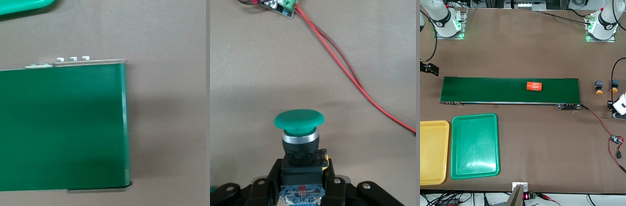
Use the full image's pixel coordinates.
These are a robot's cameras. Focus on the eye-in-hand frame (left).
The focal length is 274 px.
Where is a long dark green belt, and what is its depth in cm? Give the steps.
Location: (3, 131)
Edges: (2, 70), (7, 191)
Size in pixels = √((7 − 2)² + (191 − 70)²) = 121 px
True size ≈ 14.9 cm
Distance from the camera = focal length × true size ÷ size in pixels = 274 × 14.9 ÷ 121 = 33.7 cm
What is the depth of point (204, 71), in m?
0.367
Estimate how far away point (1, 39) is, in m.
0.365
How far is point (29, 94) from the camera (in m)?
0.312
